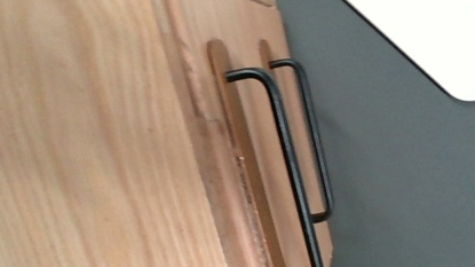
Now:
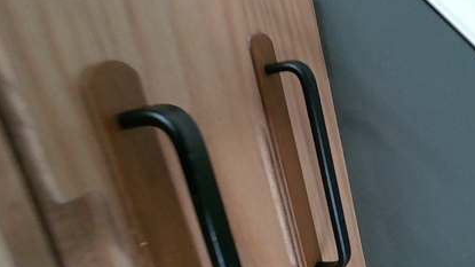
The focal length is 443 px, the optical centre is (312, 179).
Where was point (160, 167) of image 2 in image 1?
[242, 113]
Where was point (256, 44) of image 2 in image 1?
[262, 46]
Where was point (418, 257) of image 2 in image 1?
[371, 220]
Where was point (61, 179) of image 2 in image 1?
[207, 106]
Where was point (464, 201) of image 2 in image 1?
[403, 170]
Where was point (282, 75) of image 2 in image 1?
[276, 71]
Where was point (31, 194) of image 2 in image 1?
[195, 113]
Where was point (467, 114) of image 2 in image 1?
[402, 103]
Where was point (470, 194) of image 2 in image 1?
[408, 164]
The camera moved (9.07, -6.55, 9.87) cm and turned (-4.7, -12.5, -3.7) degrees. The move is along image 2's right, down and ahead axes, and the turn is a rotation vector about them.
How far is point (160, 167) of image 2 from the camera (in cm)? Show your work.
Same point in image 1: (242, 113)
Lens distortion: small
Without the rotation = (242, 113) rotated by (4.7, 12.5, 3.7) degrees = (345, 75)
Parallax in x = 345 − 160 = 185 px
Pixels from centre = 345 − 312 = 33 px
Depth = (focal length × move right − pixels from centre × move ahead) ÷ parallax = (443 × 9.07 − 33 × 9.87) ÷ 185 = (4018.01 − 325.71) ÷ 185 = 3692.3 ÷ 185 = 20.0 cm
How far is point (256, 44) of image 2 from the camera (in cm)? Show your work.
Same point in image 1: (262, 46)
Lens distortion: small
Without the rotation = (262, 46) rotated by (4.7, 12.5, 3.7) degrees = (369, 5)
Parallax in x = 369 − 256 = 113 px
Pixels from centre = 369 − 312 = 57 px
Depth = (focal length × move right − pixels from centre × move ahead) ÷ parallax = (443 × 9.07 − 57 × 9.87) ÷ 113 = (4018.01 − 562.59) ÷ 113 = 3455.42 ÷ 113 = 30.6 cm
